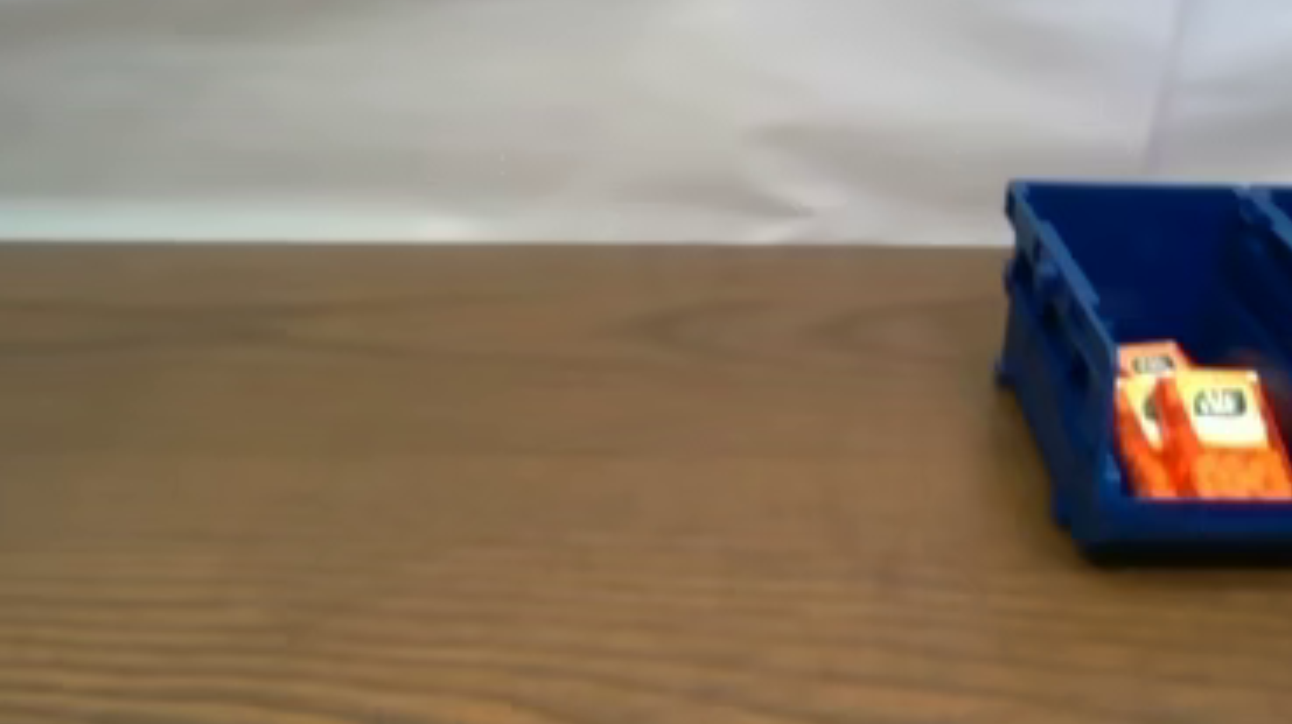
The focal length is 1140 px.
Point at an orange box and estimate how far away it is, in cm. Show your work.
Pixel: (1230, 463)
Opposite edges: (1164, 435), (1279, 435)
Apparent span = 1279 − 1164 = 115 px
Real span ≈ 3.7 cm
Depth = focal length × real span / apparent span = 1140 × 3.7 / 115 = 36.7 cm
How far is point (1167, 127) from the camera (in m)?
0.558
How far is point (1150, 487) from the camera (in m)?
0.387
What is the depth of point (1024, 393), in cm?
45.1
